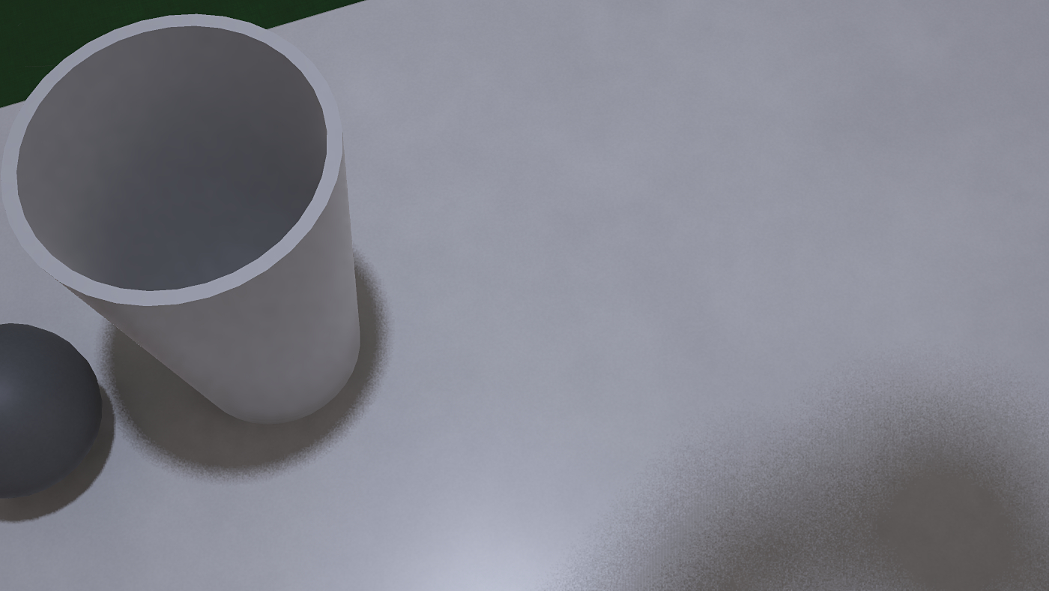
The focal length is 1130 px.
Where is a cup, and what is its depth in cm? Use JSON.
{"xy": [197, 202], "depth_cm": 27.8}
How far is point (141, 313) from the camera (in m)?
0.209
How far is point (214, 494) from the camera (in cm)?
29.1
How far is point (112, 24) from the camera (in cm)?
145.6
